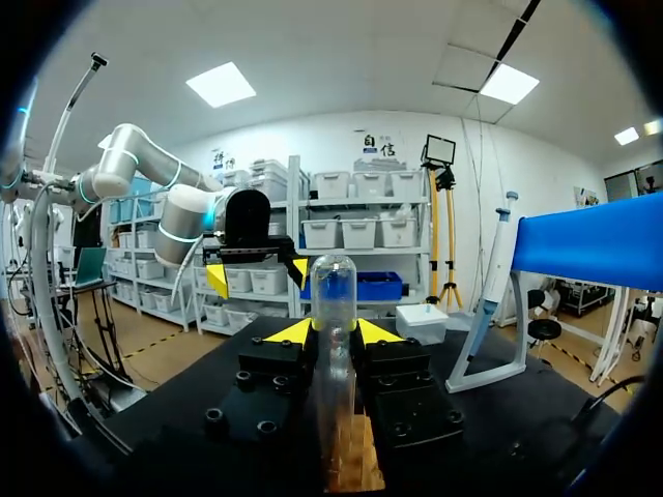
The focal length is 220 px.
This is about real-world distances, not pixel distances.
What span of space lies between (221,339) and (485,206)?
131.06 inches

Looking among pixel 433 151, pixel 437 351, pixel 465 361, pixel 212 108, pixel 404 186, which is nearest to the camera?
pixel 465 361

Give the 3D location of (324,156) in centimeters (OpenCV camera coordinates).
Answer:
(-12.6, -97.1, 237.8)

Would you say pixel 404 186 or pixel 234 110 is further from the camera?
pixel 234 110

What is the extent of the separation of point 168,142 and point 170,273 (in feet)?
6.88

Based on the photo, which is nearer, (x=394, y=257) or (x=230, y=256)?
(x=230, y=256)

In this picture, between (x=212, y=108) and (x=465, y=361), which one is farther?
(x=212, y=108)

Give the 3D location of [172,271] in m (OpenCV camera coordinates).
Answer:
(-2.388, 0.443, 2.525)

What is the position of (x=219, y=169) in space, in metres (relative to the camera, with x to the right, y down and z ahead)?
(-1.570, -0.973, 2.532)

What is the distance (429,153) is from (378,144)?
0.97 metres

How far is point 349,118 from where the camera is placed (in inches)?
93.00

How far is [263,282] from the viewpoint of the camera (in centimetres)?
187.0

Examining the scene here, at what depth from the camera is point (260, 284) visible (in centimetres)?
187.9

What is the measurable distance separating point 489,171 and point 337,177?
198.7cm

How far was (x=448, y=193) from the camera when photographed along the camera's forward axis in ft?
5.97

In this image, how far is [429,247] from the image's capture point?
5.472ft

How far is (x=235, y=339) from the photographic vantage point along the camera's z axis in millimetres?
483

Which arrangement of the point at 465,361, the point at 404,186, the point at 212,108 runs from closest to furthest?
the point at 465,361 → the point at 404,186 → the point at 212,108

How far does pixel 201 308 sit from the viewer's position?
2.11m

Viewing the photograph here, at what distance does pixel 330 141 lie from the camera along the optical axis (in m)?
2.38

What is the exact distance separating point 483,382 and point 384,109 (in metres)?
2.80

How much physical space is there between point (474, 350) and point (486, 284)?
0.302 feet

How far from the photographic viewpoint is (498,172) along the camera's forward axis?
213.6 centimetres
